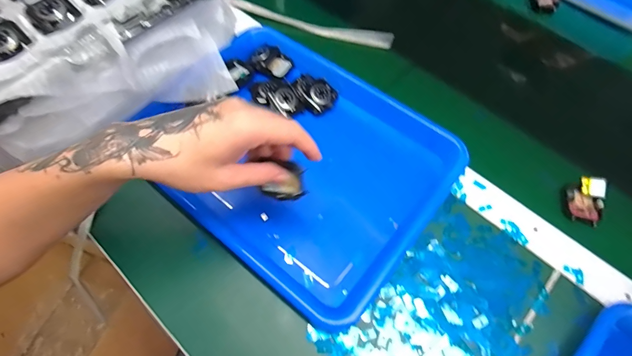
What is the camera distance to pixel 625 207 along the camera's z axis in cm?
84.1

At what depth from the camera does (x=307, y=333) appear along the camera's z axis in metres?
0.33

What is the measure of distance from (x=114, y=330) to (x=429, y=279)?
85.3 cm

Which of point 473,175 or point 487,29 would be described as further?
point 487,29

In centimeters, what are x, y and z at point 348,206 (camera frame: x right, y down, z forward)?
(3.6, 3.1, 38.6)

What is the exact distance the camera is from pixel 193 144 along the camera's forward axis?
25.2cm

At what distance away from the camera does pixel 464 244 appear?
1.209ft

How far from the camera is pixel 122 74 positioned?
1.154 feet

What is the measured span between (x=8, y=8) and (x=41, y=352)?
957 mm

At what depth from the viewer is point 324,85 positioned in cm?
43.7

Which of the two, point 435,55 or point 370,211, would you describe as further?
point 435,55

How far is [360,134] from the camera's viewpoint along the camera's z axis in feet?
1.39

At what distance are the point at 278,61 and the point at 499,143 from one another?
33.2cm

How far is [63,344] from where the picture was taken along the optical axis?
0.94 meters

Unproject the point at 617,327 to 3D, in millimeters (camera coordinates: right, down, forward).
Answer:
(264, 131, 310)

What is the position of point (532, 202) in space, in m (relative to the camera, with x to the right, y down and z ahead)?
(0.315, 0.036, 0.517)

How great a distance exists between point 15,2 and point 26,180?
0.628ft

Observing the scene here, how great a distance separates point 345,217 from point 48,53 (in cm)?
31.3

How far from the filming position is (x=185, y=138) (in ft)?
0.82

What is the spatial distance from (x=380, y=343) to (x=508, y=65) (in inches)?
34.79

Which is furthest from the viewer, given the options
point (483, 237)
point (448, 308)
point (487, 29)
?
point (487, 29)

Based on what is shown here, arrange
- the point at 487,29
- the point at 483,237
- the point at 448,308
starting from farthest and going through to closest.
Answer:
the point at 487,29
the point at 483,237
the point at 448,308
